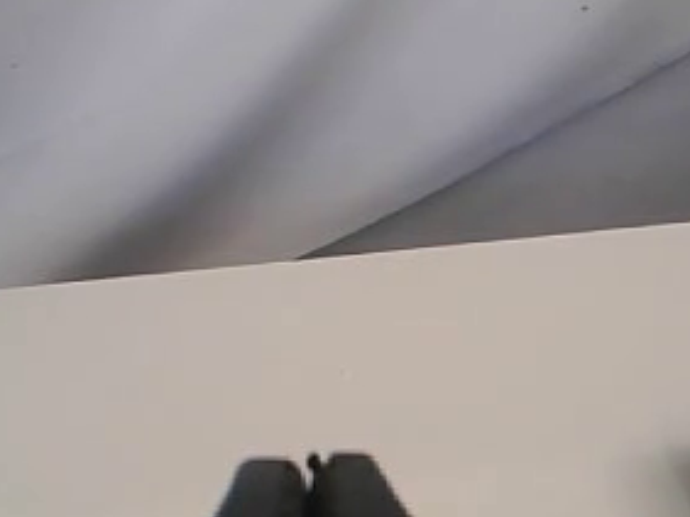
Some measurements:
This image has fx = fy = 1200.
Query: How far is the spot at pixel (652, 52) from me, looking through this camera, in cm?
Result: Approximately 94.6 centimetres
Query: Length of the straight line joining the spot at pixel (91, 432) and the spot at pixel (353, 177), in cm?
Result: Approximately 46.3 centimetres
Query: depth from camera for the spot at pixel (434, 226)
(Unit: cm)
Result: Approximately 99.9 centimetres
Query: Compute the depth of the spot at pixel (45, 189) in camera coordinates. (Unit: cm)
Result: Approximately 97.2 centimetres
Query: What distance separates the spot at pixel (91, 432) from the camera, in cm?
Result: Approximately 55.6 centimetres
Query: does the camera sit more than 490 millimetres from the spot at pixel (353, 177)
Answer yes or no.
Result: Yes
